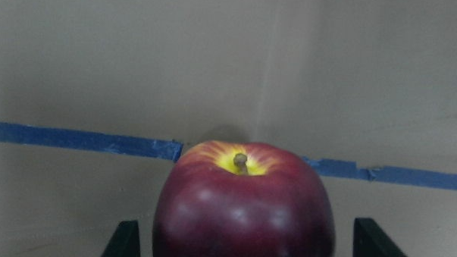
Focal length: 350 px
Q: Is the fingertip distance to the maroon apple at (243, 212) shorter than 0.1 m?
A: yes
